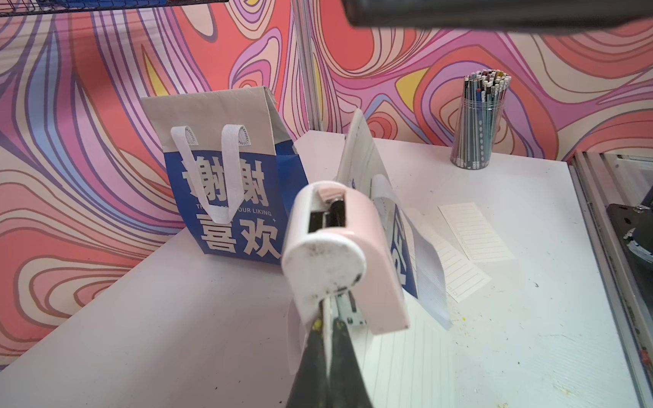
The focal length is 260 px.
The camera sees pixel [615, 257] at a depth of 387 mm.
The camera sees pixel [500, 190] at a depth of 534 mm.
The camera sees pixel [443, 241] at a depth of 451 mm.
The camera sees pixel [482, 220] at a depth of 478 mm.
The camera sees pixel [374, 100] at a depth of 782 mm.
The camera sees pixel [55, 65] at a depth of 358 mm.
